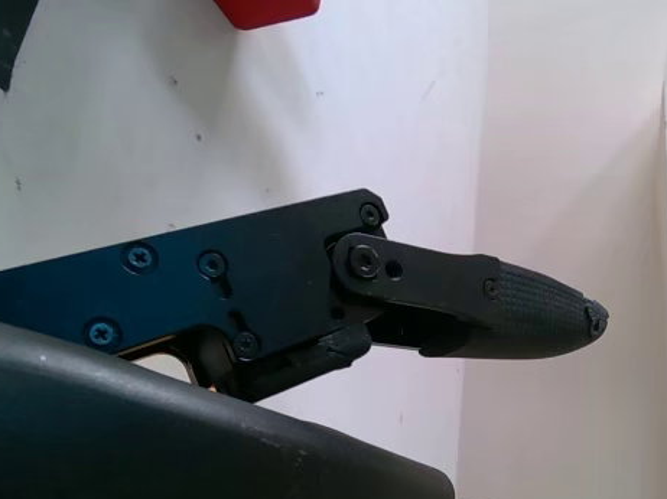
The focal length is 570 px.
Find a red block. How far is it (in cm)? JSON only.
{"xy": [266, 10], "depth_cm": 28.3}
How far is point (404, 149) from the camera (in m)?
0.538
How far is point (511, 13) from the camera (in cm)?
92.1
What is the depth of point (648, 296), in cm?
78.0
